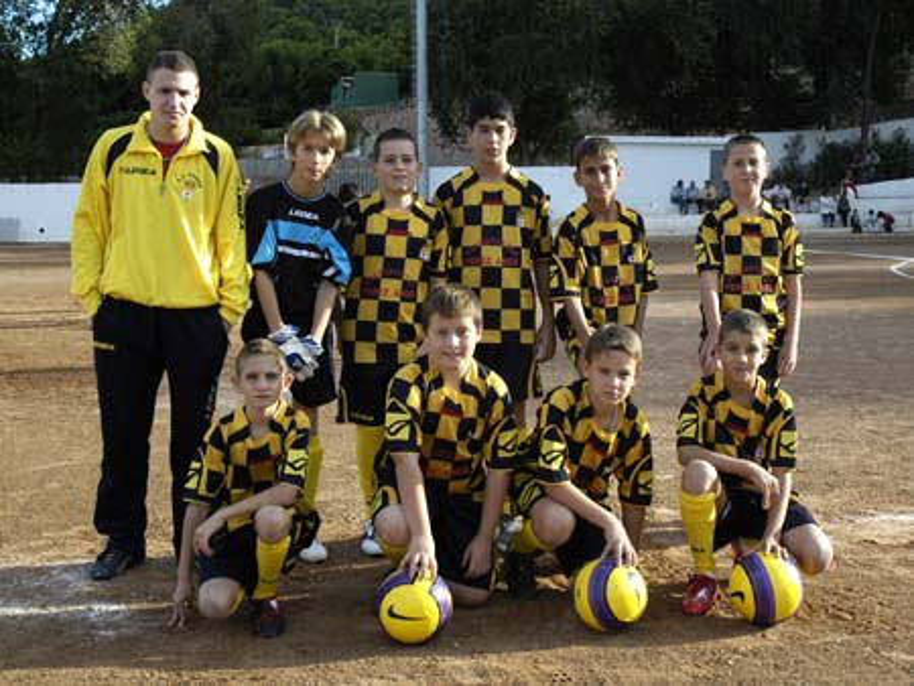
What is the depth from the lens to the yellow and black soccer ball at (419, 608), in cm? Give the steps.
Edges: (376, 607), (452, 607)
Actual size across the line of sight ≈ 29.1 cm
Apparent size = 452 - 376 = 76 px
Focal length ≈ 1130 px
Distance from the camera = focal length * actual size / apparent size = 1130 * 29.1 / 76 = 432.7 cm
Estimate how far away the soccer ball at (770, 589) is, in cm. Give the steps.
Edges: (727, 590), (804, 590)
Actual size across the line of sight ≈ 30.2 cm
Apparent size = 804 - 727 = 77 px
Distance from the camera = focal length * actual size / apparent size = 1130 * 30.2 / 77 = 443.2 cm
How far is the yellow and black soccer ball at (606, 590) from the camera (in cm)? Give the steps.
Edges: (572, 594), (648, 594)
Actual size across the line of sight ≈ 29.5 cm
Apparent size = 648 - 572 = 76 px
Distance from the camera = focal length * actual size / apparent size = 1130 * 29.5 / 76 = 438.6 cm
